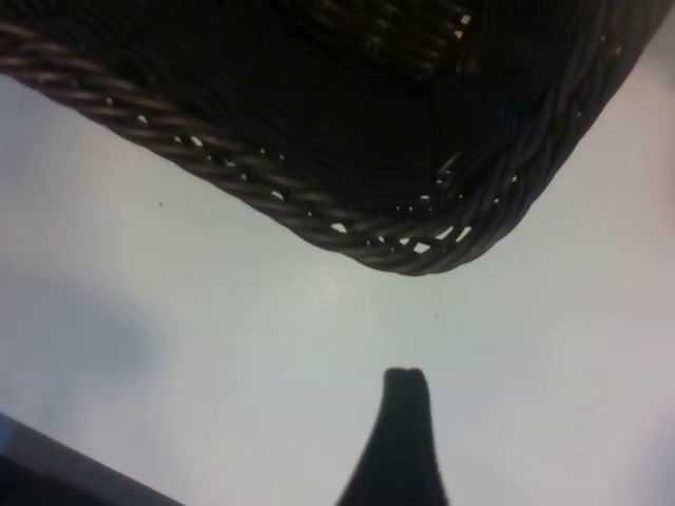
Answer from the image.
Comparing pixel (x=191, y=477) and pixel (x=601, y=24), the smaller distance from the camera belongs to pixel (x=601, y=24).
